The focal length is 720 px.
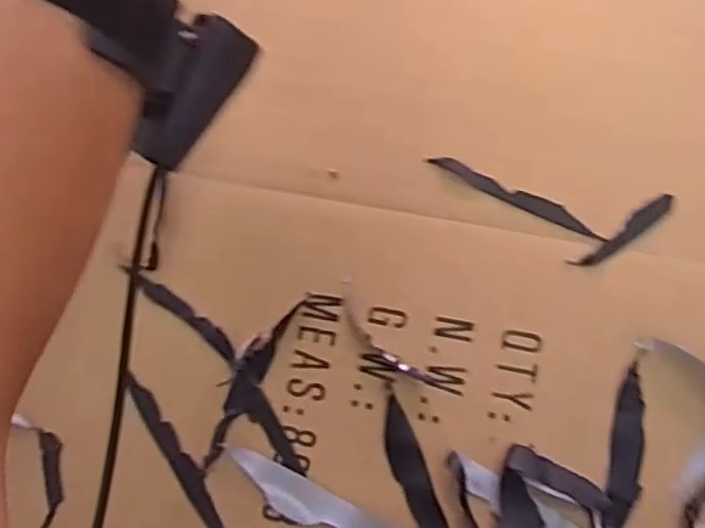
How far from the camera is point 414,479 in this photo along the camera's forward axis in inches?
14.07

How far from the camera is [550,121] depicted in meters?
0.402

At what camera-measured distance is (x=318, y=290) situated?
0.375 metres

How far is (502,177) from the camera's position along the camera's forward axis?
414 mm

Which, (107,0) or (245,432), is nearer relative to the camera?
(107,0)

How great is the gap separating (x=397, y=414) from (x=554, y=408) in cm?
7.8

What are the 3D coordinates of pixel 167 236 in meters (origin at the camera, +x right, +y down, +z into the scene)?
(-0.098, -0.015, 0.386)

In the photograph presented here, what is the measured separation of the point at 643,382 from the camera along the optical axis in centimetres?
35.0

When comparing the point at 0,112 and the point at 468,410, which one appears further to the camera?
the point at 468,410

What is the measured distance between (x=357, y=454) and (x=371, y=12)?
0.771 feet

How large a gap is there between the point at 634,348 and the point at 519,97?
151mm

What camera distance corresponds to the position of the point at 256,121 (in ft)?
1.283

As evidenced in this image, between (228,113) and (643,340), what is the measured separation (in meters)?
0.242

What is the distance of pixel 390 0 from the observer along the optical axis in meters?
0.393

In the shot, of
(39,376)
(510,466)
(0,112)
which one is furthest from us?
(39,376)

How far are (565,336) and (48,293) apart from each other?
0.777ft

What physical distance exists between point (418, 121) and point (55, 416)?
25.5 centimetres

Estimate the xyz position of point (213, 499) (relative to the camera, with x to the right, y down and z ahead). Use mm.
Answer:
(-70, 119, 367)

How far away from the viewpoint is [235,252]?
0.383 m

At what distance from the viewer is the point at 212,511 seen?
1.206ft

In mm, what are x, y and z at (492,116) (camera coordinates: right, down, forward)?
(80, -84, 408)

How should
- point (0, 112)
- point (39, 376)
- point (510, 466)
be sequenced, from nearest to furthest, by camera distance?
point (0, 112) < point (510, 466) < point (39, 376)

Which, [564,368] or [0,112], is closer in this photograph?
[0,112]
